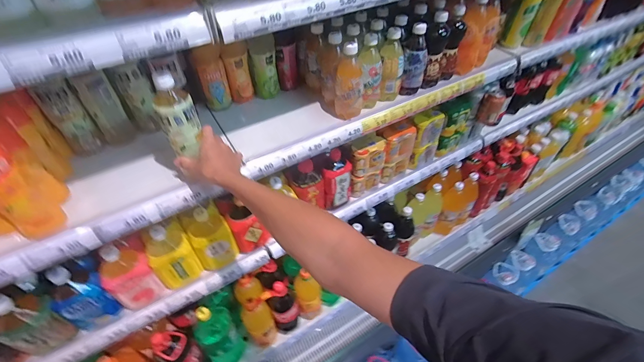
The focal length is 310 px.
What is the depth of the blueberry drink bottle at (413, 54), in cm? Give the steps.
Edges: (417, 22), (411, 95)
True size ~ 18.1 cm
Size in pixels = sqrt((417 - 411)**2 + (95 - 22)**2) = 73 px
Distance from the camera = focal length * true size / size in pixels = 310 * 18.1 / 73 = 76.9 cm
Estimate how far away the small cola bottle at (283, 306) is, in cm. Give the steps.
Edges: (274, 282), (292, 329)
True size ~ 16.5 cm
Size in pixels = sqrt((292 - 274)**2 + (329 - 282)**2) = 50 px
Distance from the camera = focal length * true size / size in pixels = 310 * 16.5 / 50 = 102.3 cm
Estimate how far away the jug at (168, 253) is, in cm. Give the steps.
Edges: (153, 225), (185, 285)
True size ~ 16.8 cm
Size in pixels = sqrt((185 - 153)**2 + (285 - 225)**2) = 68 px
Distance from the camera = focal length * true size / size in pixels = 310 * 16.8 / 68 = 76.6 cm
